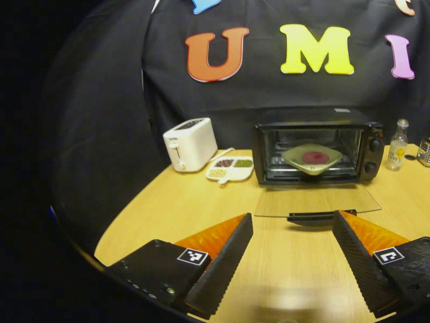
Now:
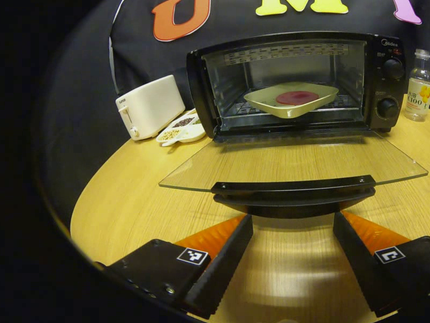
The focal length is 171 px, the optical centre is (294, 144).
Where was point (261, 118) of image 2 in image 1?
[294, 172]
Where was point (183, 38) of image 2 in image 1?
[217, 82]
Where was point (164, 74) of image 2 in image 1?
[199, 114]
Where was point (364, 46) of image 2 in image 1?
[361, 132]
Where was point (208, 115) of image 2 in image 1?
[262, 168]
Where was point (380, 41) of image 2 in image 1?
[371, 129]
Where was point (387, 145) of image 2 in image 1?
[369, 190]
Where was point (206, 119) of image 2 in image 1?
[260, 171]
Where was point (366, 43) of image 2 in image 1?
[363, 130]
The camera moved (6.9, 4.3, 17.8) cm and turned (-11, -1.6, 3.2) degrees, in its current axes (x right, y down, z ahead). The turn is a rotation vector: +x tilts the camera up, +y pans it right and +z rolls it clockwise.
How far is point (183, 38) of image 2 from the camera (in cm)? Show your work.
Match in image 1: (217, 82)
Lens distortion: too large to triangulate
Estimated depth ≈ 39.9 cm
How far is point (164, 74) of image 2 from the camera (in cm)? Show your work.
Match in image 1: (199, 114)
Lens distortion: too large to triangulate
Estimated depth ≈ 45.1 cm
